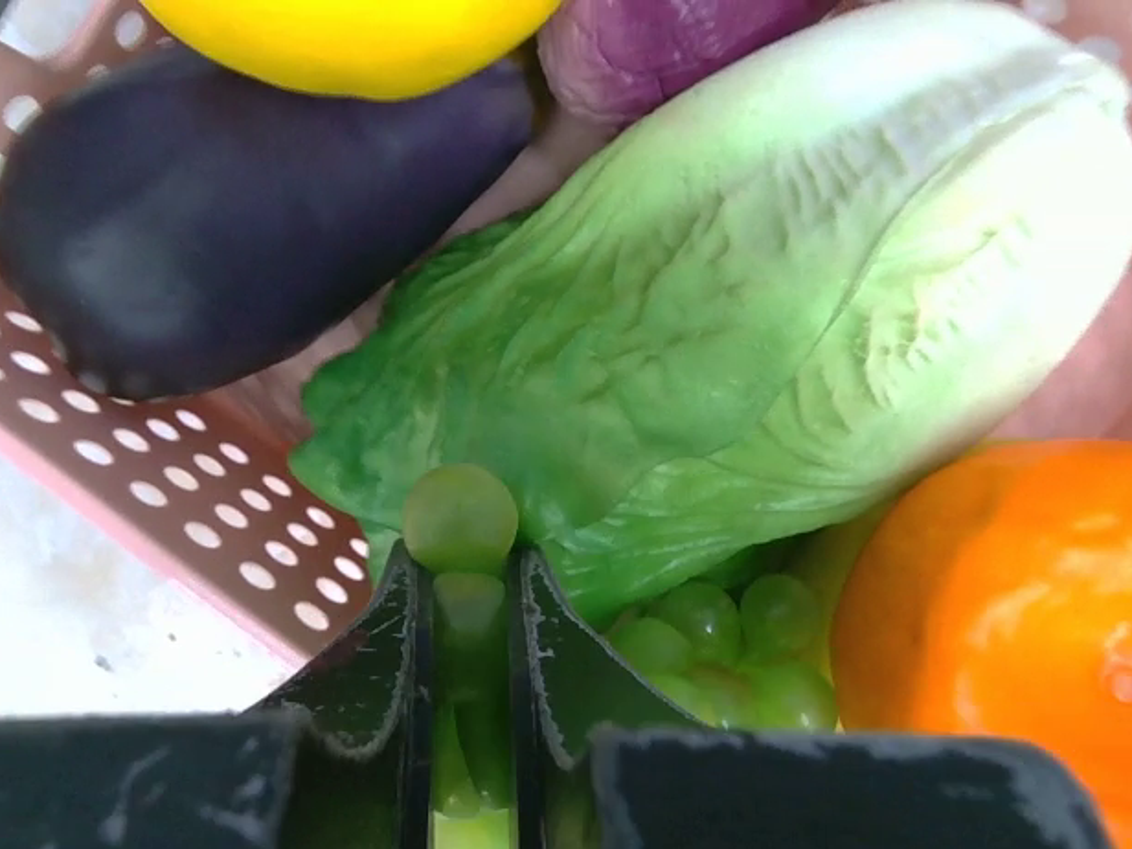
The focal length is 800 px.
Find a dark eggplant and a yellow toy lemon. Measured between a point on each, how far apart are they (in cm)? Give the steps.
Dark eggplant: at (217, 203), depth: about 16.2 cm
Yellow toy lemon: at (384, 50), depth: about 13.0 cm
Gap across the image: about 4.2 cm
Depth gap = 16.2 - 13.0 = 3.2 cm
Total distance = sqrt(gap across the image^2 + depth gap^2) = sqrt(4.2^2 + 3.2^2) = 5.3 cm
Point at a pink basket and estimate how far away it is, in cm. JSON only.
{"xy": [168, 469], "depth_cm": 17.9}
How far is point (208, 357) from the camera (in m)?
0.178
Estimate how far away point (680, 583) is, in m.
0.165
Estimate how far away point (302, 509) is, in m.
0.202
